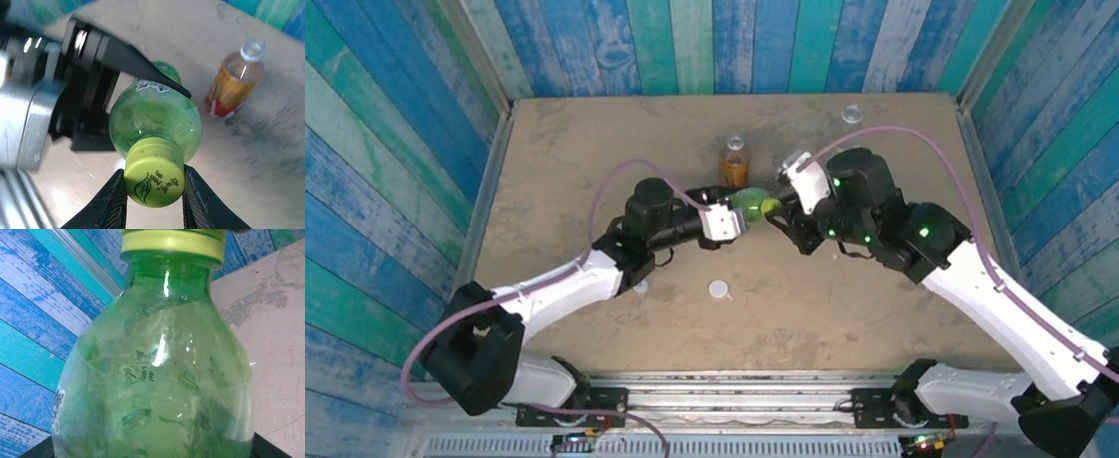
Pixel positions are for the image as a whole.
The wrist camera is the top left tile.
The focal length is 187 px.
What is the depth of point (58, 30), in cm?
56.7
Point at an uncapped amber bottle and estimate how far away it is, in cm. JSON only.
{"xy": [233, 81], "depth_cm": 29.2}
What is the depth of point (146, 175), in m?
0.084
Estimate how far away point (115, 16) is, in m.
0.580
